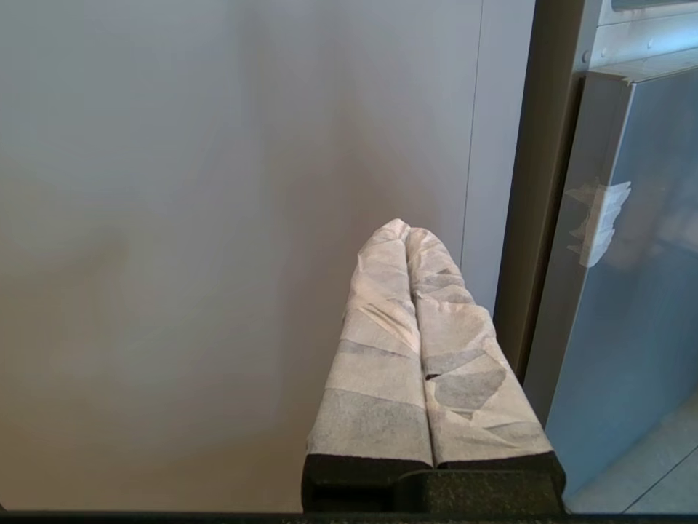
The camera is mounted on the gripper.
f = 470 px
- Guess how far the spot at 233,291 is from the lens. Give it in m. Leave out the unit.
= 0.392
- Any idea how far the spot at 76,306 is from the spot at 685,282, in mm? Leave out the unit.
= 784
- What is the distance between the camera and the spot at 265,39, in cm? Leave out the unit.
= 31.6
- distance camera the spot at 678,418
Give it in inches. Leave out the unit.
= 40.4
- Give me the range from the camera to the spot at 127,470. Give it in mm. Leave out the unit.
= 419
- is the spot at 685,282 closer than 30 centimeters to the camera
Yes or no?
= no
